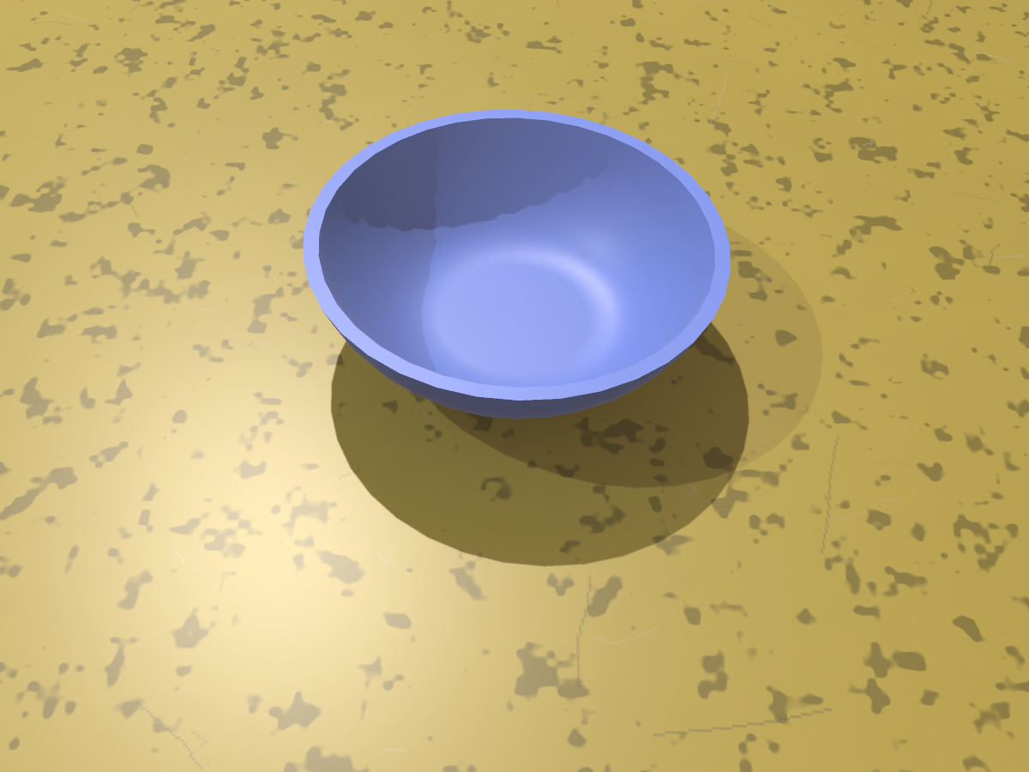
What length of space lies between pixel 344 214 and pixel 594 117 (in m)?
0.088

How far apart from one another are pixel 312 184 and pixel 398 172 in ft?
0.117

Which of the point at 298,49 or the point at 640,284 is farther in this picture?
the point at 298,49

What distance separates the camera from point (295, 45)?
0.322 m

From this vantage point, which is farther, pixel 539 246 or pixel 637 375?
pixel 539 246

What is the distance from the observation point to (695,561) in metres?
0.220

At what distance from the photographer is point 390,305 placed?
251 millimetres

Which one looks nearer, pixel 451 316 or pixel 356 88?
pixel 451 316

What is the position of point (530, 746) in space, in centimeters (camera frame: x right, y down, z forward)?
(0.3, 5.8, 19.5)

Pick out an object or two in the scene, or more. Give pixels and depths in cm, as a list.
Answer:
- bowl (516, 261): 26.4 cm

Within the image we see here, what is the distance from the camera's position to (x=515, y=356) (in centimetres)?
24.6

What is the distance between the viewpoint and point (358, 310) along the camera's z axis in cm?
23.9

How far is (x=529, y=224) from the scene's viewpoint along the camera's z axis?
268 mm

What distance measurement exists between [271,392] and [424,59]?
0.120 metres

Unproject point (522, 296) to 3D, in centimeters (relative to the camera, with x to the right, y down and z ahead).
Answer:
(0.2, -1.9, 25.7)

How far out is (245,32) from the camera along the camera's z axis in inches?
12.80

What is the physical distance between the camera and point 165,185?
282mm

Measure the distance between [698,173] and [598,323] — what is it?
6.2 centimetres
